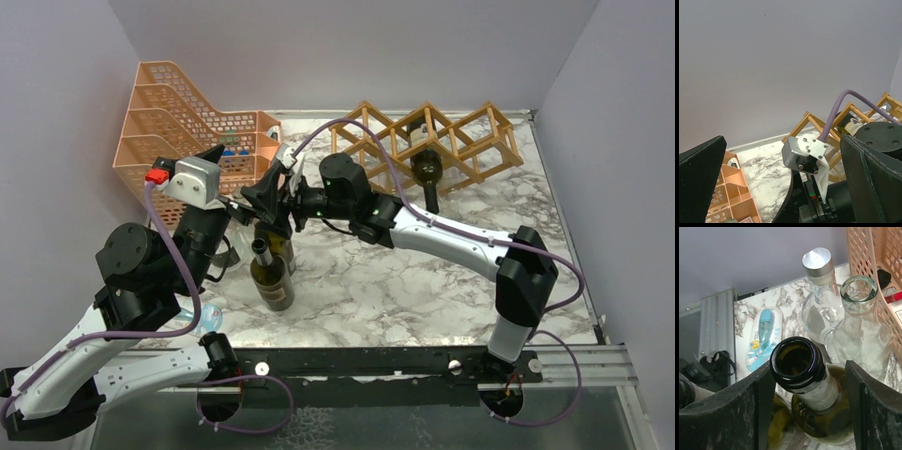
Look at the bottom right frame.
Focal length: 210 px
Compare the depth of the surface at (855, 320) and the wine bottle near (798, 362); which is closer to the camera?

the wine bottle near (798, 362)

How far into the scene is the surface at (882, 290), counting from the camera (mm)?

around 442 millimeters

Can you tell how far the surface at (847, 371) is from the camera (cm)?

around 13.7 centimeters

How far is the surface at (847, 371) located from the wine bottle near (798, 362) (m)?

around 0.038 meters

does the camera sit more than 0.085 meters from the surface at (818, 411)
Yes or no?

yes

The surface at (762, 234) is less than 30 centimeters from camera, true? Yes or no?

no

